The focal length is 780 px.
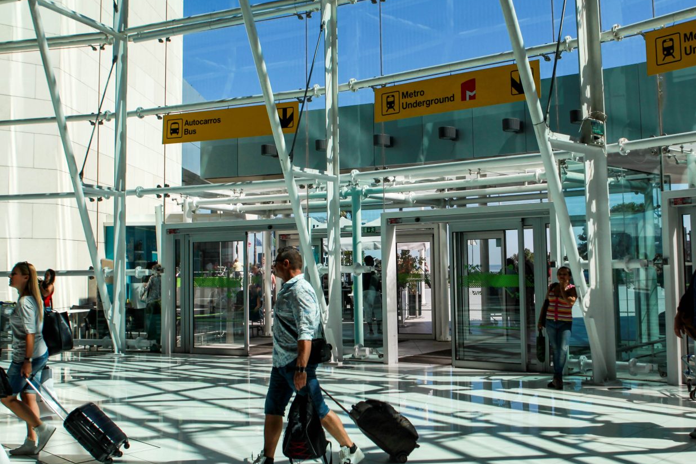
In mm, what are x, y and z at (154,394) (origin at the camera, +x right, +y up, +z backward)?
(-2121, -1787, -8797)

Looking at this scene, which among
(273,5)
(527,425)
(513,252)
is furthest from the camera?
(273,5)

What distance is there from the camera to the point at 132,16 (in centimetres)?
1654

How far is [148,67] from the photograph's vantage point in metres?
16.2

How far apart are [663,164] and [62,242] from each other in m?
11.4

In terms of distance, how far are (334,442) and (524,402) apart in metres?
2.43

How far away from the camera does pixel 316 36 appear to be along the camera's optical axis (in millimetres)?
13071

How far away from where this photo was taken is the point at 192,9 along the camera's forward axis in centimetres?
1509

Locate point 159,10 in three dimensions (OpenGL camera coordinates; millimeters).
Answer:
(-4024, 4760, -16785)

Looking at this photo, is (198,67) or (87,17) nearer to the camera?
(87,17)

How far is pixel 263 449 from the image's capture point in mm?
5343

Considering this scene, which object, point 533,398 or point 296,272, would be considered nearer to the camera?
point 296,272

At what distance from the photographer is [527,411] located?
7.16 metres

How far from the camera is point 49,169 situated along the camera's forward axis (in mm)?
15647

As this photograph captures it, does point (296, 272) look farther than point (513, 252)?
No

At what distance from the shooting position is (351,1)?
1197 centimetres

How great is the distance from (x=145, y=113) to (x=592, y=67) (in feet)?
29.6

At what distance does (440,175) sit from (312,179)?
2645 millimetres

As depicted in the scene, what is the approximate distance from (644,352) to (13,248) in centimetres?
1180

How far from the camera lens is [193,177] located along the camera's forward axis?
16419 mm

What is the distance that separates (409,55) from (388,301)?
3.95m

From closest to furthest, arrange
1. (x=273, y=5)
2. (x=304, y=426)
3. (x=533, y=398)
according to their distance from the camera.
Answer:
(x=304, y=426) < (x=533, y=398) < (x=273, y=5)

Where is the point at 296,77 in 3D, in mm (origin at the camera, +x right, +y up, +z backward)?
(-881, 2656, -13340)
